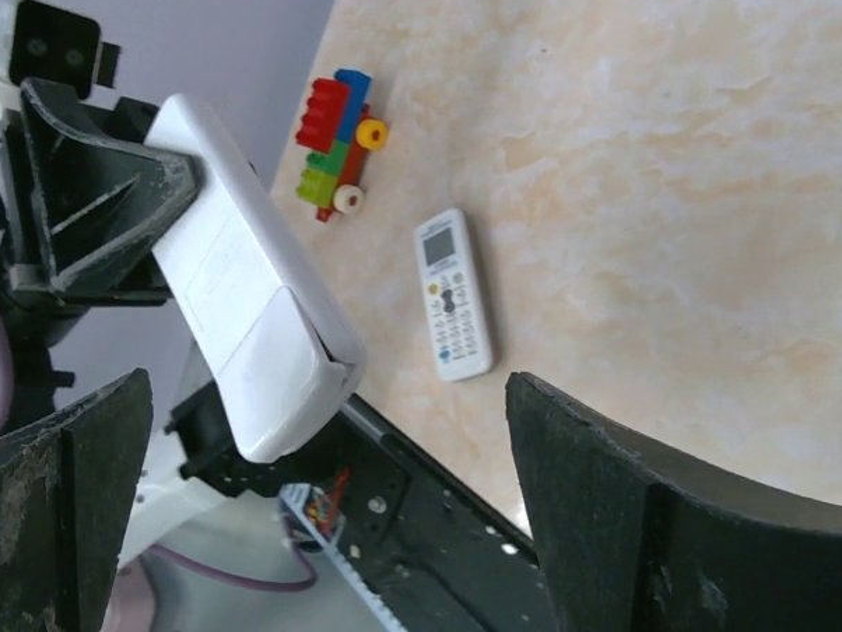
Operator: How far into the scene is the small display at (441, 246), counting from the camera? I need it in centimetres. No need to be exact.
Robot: 47 centimetres
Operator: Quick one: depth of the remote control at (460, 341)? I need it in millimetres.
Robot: 445 millimetres
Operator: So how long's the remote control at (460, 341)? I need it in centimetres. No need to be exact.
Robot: 13 centimetres
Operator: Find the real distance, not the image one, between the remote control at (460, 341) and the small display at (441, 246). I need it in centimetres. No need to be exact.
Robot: 8 centimetres
